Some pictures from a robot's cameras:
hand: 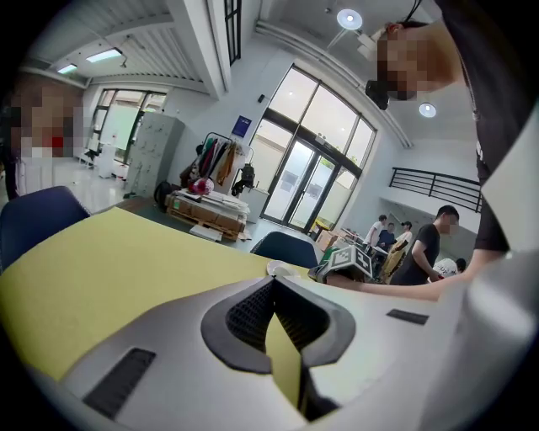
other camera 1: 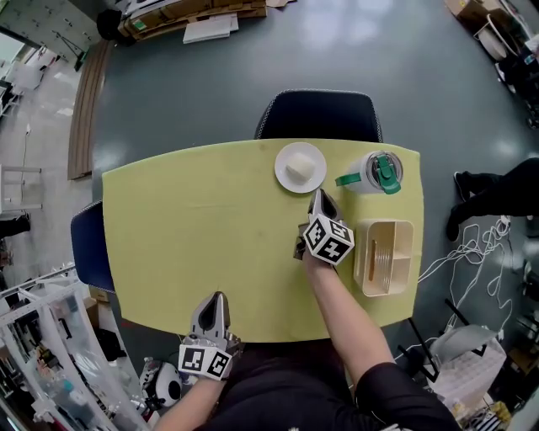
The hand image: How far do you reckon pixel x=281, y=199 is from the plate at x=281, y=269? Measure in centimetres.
305 cm

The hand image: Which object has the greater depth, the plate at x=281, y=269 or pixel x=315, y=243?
pixel x=315, y=243

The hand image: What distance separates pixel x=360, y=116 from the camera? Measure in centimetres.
303 cm

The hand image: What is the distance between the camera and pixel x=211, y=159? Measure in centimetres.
214 cm

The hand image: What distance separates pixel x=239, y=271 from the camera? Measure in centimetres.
41 cm

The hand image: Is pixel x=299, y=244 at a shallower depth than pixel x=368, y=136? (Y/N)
Y

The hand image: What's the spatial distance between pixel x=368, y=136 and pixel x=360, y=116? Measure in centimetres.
74 cm

